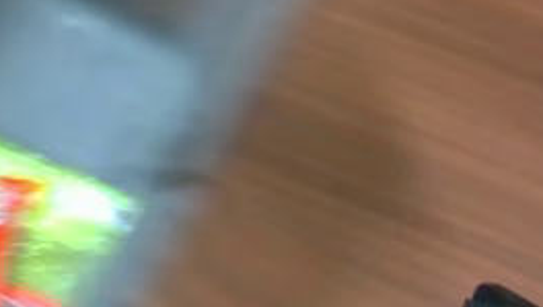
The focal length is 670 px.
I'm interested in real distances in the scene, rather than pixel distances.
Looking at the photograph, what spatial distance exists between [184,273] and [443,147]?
211mm

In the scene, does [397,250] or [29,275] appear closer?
[29,275]

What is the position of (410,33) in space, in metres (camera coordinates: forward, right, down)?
(0.549, 0.105, -0.095)

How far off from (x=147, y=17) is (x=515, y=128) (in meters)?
0.283

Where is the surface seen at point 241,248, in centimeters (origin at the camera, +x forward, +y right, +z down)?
(49.1, -2.4, 6.7)

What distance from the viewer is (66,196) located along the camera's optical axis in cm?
45.3

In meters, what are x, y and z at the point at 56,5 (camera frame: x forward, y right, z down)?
(0.485, -0.164, -0.113)

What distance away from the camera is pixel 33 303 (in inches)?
17.00

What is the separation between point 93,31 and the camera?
1.595 feet

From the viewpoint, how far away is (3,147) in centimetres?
45.6

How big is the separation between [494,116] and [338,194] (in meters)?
0.133

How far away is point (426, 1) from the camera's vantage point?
558mm

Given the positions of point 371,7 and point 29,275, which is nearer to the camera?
point 29,275

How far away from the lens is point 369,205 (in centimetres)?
51.0

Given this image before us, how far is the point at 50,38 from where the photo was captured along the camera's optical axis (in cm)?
48.1

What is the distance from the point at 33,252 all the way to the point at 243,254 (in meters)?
0.148

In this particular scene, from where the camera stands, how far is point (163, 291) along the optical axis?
18.76 inches

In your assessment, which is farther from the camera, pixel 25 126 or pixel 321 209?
pixel 321 209

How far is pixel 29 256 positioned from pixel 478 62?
364mm

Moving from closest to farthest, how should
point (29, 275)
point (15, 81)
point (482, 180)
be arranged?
point (29, 275) < point (15, 81) < point (482, 180)

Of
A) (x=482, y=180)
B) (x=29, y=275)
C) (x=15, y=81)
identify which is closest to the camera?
(x=29, y=275)

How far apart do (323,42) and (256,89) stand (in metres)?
0.067

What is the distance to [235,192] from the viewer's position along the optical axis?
0.501 m
